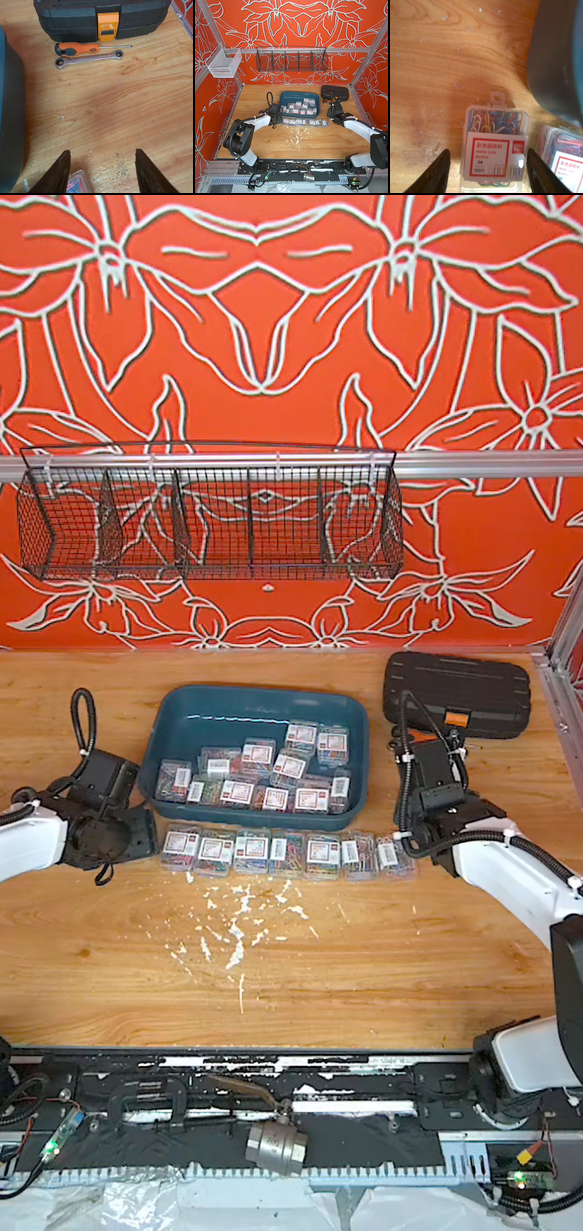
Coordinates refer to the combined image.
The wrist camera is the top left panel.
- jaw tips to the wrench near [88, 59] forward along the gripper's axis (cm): 16.3
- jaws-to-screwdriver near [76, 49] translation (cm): 5.4 left, 6.7 up, 16.0 forward
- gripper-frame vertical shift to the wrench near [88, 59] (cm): 4.9 up
